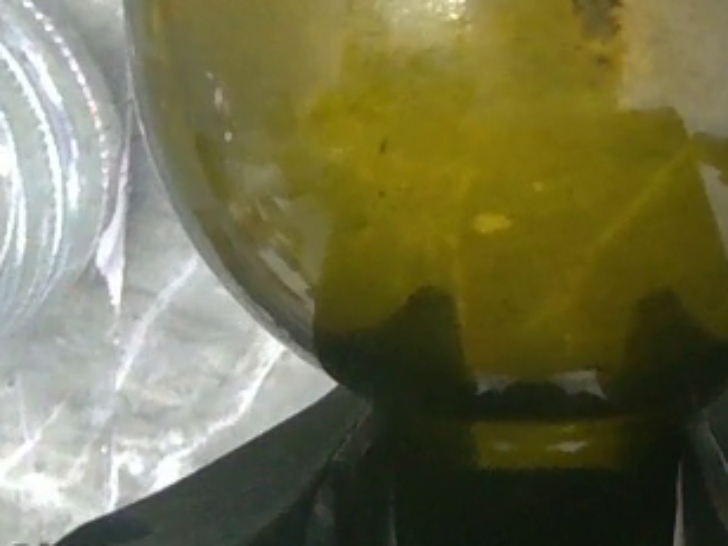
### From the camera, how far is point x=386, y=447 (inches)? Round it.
4 in

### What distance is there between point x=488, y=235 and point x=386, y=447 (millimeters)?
33 mm

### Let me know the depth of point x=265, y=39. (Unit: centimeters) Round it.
9 cm

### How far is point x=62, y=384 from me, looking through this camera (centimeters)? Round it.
27 cm

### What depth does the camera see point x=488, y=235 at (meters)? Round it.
0.09 m

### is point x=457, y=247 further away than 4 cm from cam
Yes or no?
yes

